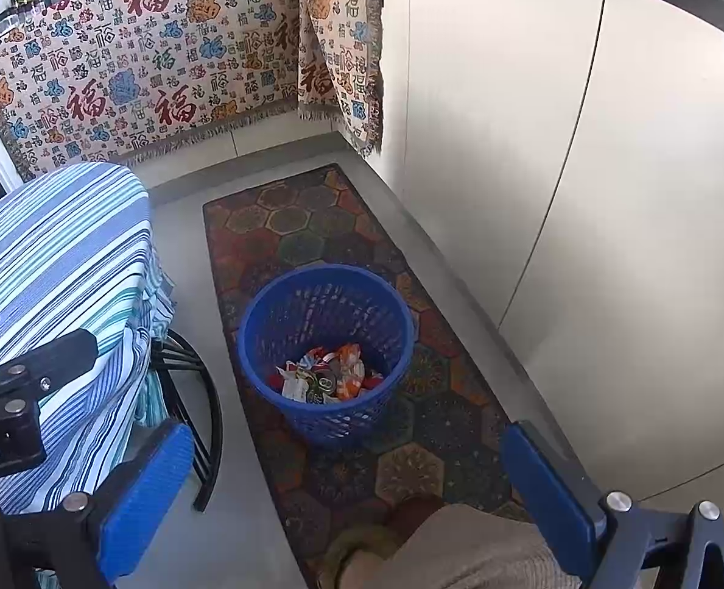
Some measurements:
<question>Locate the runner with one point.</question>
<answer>(293, 229)</answer>
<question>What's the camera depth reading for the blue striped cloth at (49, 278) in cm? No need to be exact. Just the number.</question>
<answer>31</answer>
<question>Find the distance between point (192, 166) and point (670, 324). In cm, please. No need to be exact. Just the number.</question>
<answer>121</answer>
